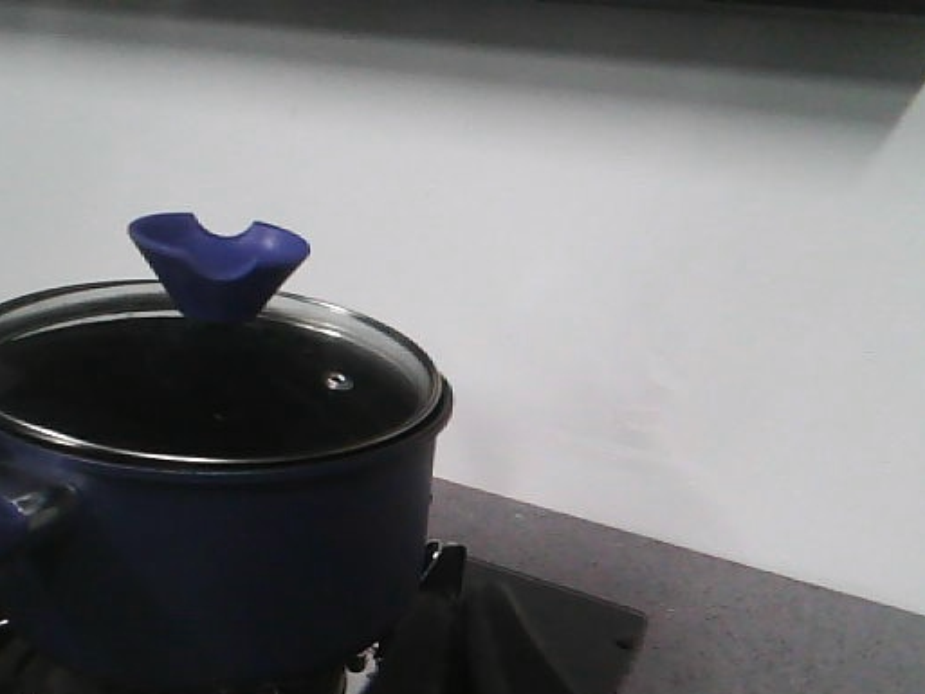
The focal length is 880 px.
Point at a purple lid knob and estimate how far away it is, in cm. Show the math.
Position in the image: (219, 278)
Edges: (208, 319), (219, 235)
Apparent span = √((219 - 208)² + (319 - 235)²) = 85 px
Real span ≈ 2.9 cm
Depth = focal length × real span / apparent span = 880 × 2.9 / 85 = 30.0 cm
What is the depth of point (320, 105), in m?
0.56
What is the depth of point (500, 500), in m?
0.59
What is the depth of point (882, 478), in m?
0.49
